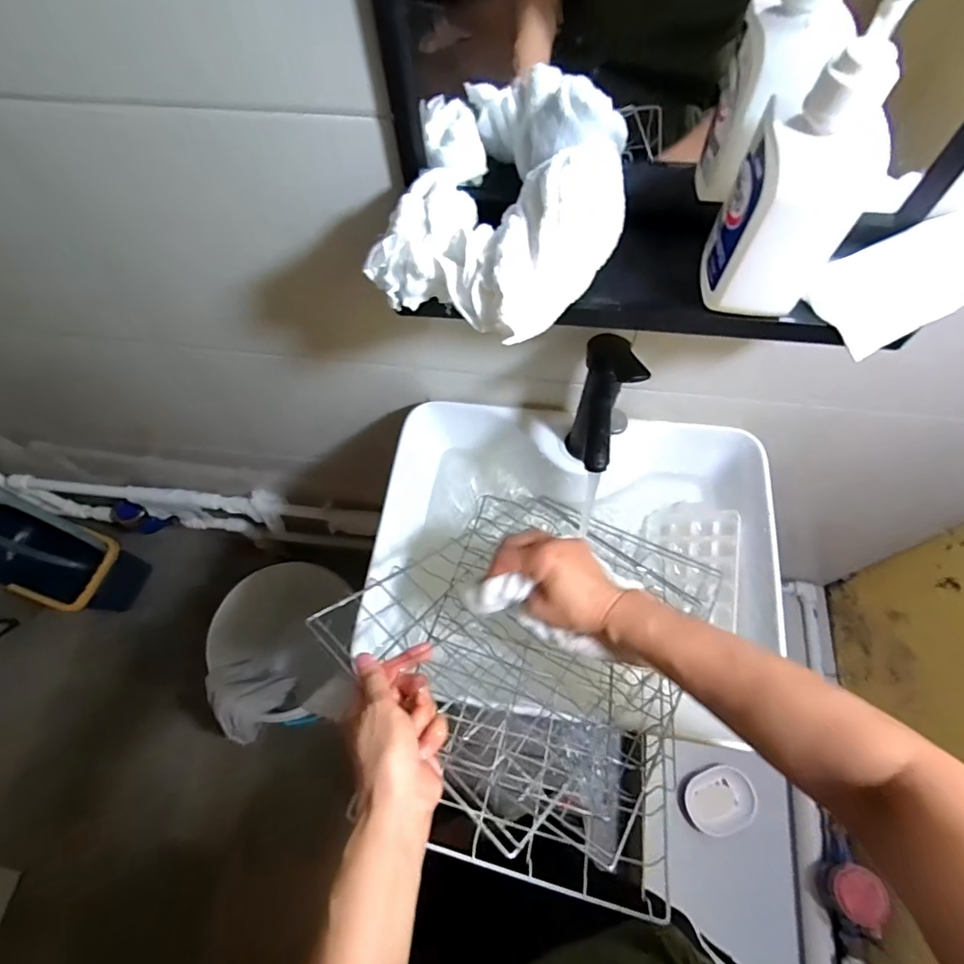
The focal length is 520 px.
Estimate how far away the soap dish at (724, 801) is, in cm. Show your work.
Opposite edges: (682, 800), (757, 800)
Actual size ≈ 15.2 cm
Size in pixels = 757 − 682 = 75 px
Distance from the camera = focal length × actual size ÷ size in pixels = 520 × 15.2 ÷ 75 = 105.4 cm
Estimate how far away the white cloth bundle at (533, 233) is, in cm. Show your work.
Opposite edges: (558, 68), (468, 323)
Actual size ≈ 20.8 cm
Size in pixels = √((558 − 468)² + (323 − 68)²) = 270 px
Distance from the camera = focal length × actual size ÷ size in pixels = 520 × 20.8 ÷ 270 = 40.1 cm
